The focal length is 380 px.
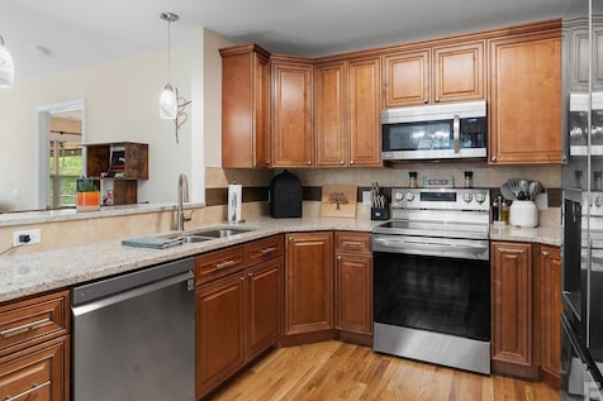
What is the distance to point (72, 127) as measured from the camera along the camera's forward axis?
23.4 ft

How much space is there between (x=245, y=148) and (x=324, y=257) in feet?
3.66

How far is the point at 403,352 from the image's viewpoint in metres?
2.68

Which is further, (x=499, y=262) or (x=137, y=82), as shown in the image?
(x=137, y=82)

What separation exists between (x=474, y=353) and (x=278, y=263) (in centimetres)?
145

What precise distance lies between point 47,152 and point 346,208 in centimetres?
422

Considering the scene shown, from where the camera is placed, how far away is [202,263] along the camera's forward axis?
2.10 metres

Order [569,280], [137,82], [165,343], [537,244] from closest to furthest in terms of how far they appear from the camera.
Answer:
1. [569,280]
2. [165,343]
3. [537,244]
4. [137,82]

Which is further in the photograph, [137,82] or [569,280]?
[137,82]

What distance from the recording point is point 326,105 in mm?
3304

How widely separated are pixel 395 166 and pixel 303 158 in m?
0.83

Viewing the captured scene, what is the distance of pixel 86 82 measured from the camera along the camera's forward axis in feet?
14.3

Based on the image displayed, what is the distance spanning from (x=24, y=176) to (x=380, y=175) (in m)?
4.90

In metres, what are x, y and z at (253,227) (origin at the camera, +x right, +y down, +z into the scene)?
(-0.37, 0.20, 2.94)

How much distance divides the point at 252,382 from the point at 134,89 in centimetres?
312

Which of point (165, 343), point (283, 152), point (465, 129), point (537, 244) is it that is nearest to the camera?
point (165, 343)

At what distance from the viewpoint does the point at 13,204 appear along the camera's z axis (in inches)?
214

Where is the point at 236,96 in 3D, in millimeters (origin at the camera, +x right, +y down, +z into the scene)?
(-551, -883, 3160)

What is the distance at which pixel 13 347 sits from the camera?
1322 millimetres

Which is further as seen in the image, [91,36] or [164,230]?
[91,36]

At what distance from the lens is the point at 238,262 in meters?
2.41

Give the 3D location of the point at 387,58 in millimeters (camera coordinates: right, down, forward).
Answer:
(708, -1175, 3047)

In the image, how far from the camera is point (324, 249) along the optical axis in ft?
9.69
